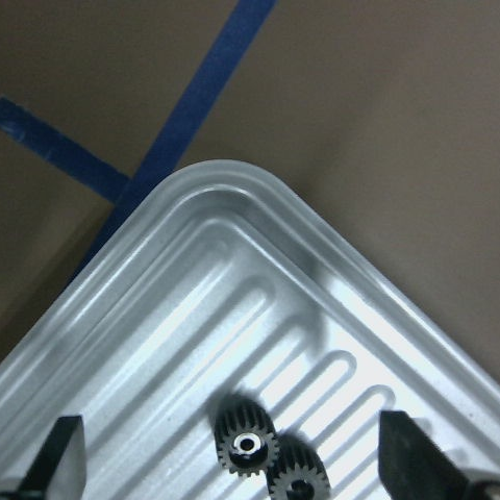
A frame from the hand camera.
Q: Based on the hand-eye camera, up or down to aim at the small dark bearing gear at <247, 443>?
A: down
